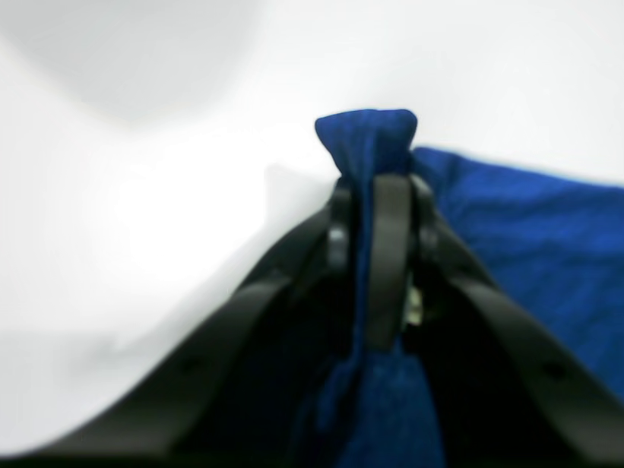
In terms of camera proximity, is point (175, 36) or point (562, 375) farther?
point (175, 36)

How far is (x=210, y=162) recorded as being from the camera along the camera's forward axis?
0.15 m

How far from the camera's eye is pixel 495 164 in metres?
0.15

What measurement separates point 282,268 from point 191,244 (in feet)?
0.21

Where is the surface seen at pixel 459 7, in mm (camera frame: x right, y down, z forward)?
(64, -98, 170)

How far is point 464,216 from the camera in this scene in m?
0.15

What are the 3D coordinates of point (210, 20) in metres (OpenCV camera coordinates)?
(-0.036, -0.079, 0.161)

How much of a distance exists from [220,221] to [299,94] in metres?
0.06

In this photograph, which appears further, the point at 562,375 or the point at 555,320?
the point at 555,320

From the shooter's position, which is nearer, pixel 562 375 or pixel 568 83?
pixel 562 375

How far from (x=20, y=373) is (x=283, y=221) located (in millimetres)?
89

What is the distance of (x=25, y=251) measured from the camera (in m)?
0.14

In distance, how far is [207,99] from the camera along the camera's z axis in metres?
0.16

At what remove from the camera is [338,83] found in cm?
16.0

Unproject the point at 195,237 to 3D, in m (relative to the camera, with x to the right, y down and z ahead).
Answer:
(-0.038, 0.001, 0.147)

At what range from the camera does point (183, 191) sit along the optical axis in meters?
0.15

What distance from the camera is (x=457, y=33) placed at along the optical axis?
0.550 ft

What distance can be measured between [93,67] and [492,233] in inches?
6.06

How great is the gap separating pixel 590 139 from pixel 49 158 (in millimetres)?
206

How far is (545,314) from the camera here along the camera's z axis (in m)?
0.15

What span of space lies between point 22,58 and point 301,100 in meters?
0.09
